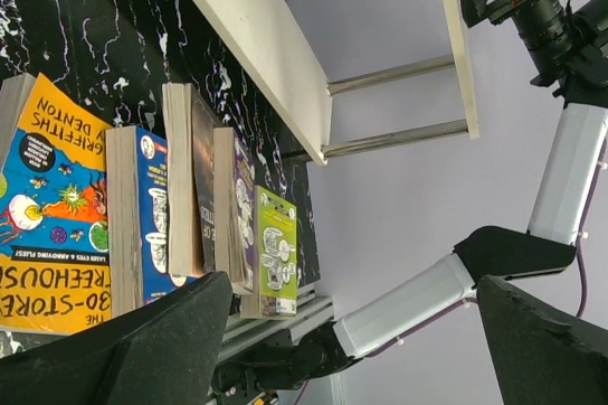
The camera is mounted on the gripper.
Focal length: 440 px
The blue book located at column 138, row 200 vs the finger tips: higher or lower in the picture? higher
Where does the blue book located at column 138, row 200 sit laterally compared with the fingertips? left by 206 mm
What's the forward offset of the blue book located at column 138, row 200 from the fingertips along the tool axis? about 199 mm
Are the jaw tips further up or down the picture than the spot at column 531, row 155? down
